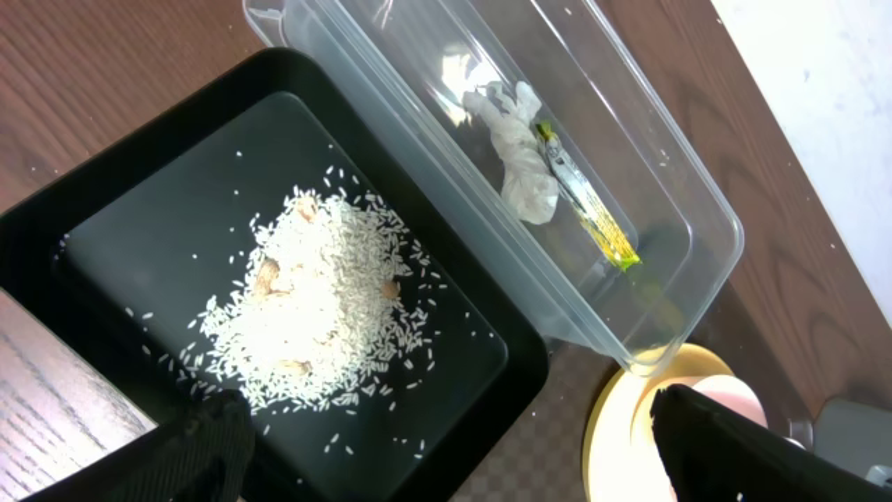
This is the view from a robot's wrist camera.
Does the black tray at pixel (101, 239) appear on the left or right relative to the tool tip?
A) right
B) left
B)
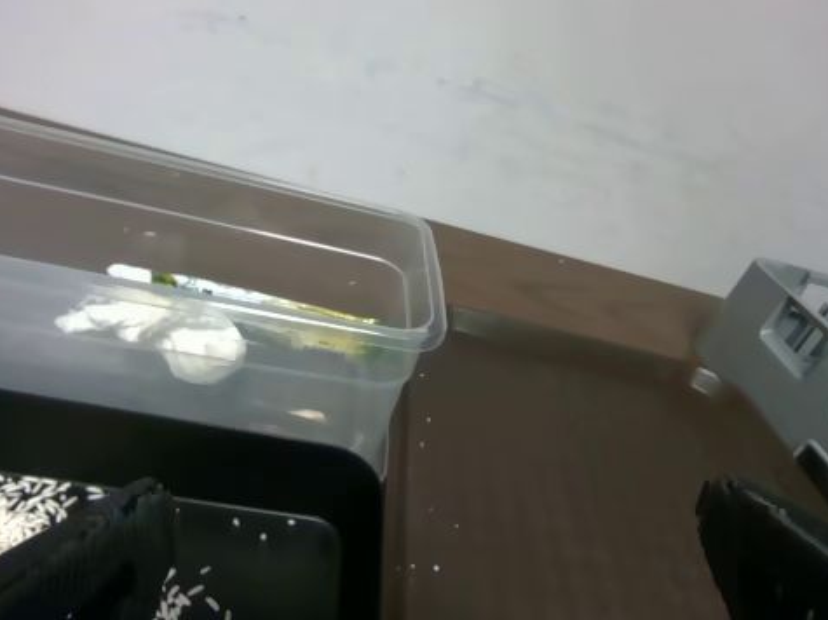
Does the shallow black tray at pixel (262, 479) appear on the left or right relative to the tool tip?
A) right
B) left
B)
